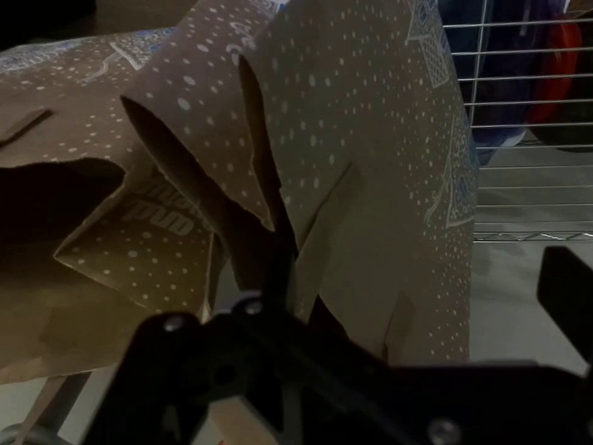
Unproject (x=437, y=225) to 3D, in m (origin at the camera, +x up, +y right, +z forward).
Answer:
(-0.003, 0.120, 0.378)

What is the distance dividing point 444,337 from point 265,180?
0.246 m

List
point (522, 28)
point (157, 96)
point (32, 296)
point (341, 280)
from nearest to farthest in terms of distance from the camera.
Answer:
point (157, 96) → point (341, 280) → point (32, 296) → point (522, 28)

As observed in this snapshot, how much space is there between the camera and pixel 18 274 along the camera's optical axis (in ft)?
1.466

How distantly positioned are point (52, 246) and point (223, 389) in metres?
0.437

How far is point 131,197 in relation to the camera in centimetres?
34.0

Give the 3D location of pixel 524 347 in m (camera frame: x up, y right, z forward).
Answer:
(-0.200, 0.364, 0.697)

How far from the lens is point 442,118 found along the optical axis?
396mm

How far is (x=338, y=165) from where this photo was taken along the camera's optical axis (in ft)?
0.789

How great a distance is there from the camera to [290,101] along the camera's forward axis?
19.3 centimetres

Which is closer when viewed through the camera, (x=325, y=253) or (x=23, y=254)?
(x=325, y=253)

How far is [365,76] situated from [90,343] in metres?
0.268

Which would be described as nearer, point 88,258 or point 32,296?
point 88,258

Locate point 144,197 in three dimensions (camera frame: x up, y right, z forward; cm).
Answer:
(1.9, -11.2, 34.8)

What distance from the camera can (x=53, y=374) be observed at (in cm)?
32.7

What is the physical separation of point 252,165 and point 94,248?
0.154 m

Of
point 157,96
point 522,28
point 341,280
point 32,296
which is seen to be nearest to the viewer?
point 157,96

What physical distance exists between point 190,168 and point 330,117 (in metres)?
0.076

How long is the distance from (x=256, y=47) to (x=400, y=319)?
0.708 feet

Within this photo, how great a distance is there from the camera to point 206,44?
205mm

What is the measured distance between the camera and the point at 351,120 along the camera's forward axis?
9.86 inches

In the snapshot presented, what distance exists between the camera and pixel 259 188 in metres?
0.201

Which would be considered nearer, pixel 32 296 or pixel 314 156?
pixel 314 156
